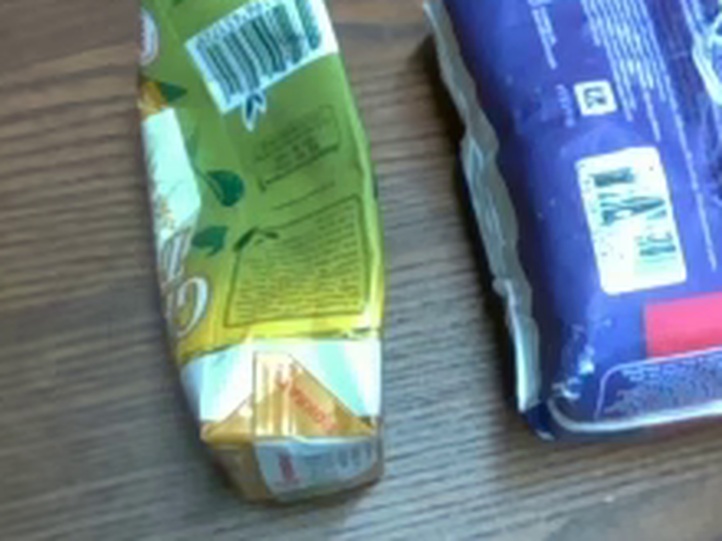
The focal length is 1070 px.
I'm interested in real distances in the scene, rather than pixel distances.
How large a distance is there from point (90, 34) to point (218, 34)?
7.8 cm

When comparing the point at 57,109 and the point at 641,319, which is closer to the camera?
the point at 641,319

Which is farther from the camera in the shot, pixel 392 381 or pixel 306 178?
pixel 392 381

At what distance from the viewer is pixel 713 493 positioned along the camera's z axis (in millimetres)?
273

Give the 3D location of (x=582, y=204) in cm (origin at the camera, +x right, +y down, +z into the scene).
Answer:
(5.0, -1.5, 24.4)

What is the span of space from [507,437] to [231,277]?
87 mm

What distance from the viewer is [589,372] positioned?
0.782ft

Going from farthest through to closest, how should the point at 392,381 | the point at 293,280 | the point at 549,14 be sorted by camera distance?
1. the point at 392,381
2. the point at 549,14
3. the point at 293,280

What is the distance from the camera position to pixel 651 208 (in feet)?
0.792

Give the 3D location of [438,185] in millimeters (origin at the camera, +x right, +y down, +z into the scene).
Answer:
(22, -23, 304)

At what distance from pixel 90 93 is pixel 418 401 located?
0.129m

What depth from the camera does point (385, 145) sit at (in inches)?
12.14

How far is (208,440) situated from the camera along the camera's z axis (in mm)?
221

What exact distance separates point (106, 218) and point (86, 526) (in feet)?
0.279

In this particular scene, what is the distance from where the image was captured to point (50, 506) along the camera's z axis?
0.871 feet

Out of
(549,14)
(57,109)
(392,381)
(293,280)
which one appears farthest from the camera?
(57,109)

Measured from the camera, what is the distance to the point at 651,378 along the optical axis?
9.56 inches

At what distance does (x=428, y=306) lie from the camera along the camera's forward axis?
0.952ft

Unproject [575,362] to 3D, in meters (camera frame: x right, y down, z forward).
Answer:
(0.048, 0.021, 0.239)

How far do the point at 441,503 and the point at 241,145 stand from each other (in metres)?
0.102

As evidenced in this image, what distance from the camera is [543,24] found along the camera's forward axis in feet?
0.847

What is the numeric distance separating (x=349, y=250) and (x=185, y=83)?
6.6 cm

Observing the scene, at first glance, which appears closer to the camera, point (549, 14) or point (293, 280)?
point (293, 280)
